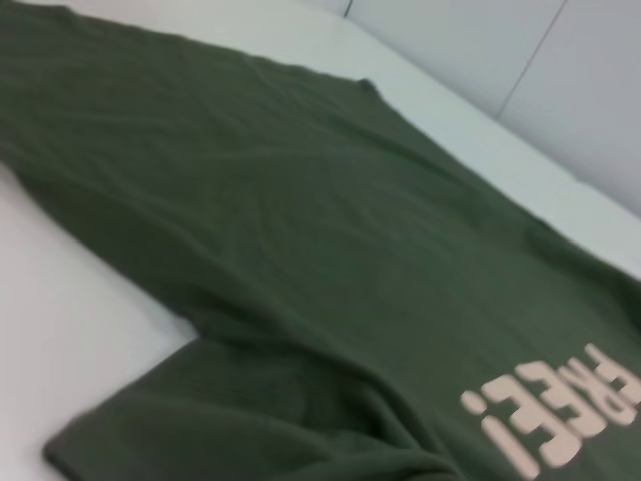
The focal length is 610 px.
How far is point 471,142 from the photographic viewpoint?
80.0 cm

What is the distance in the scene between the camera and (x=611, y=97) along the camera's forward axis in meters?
0.89

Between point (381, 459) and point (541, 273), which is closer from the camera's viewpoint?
point (381, 459)

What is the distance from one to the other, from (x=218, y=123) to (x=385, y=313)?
0.723 ft

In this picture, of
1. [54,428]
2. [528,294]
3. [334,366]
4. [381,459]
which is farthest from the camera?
[528,294]

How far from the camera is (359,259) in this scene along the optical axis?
0.39 m

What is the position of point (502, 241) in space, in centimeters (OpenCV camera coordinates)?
(15.9, -0.3, 51.6)

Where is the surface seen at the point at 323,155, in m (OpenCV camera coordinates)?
(0.008, -0.076, 0.516)

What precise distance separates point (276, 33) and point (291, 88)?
241 mm

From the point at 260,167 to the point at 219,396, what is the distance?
23.2 centimetres

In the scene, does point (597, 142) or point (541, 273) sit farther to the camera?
point (597, 142)

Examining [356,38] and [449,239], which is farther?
[356,38]

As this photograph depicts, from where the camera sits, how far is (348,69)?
0.85 m

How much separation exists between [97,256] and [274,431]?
122mm

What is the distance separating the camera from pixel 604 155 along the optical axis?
90.2 centimetres

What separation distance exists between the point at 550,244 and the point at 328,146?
0.21m

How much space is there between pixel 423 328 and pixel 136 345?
169mm

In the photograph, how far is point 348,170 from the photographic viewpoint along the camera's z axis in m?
0.51

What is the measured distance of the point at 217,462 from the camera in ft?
0.71

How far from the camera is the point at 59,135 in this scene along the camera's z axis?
1.200 feet

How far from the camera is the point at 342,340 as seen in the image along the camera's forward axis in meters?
0.31

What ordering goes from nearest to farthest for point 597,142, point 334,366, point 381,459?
1. point 381,459
2. point 334,366
3. point 597,142

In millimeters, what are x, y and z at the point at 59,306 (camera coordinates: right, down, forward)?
(-105, 25, 255)
